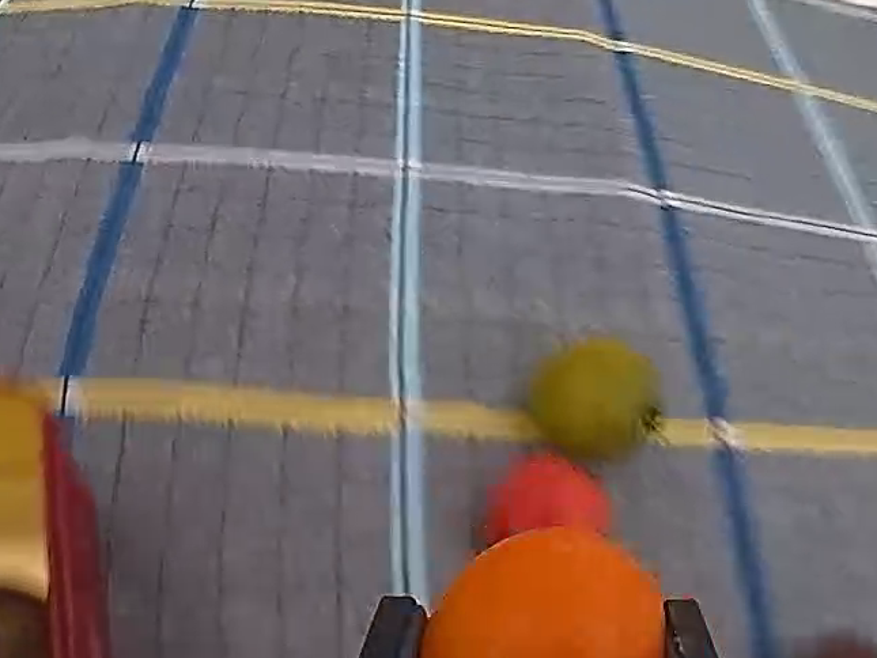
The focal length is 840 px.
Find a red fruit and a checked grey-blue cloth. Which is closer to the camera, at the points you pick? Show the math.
Red fruit: at (545, 498), depth: about 21.8 cm
Checked grey-blue cloth: at (396, 137), depth: about 31.8 cm
Depths: 21.8 < 31.8
Closer: red fruit
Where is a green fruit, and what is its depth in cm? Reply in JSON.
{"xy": [593, 396], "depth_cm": 23.8}
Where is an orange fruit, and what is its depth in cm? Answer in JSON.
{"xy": [541, 657], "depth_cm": 10.4}
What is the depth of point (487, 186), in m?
0.31
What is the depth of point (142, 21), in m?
0.33
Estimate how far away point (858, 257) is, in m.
0.35
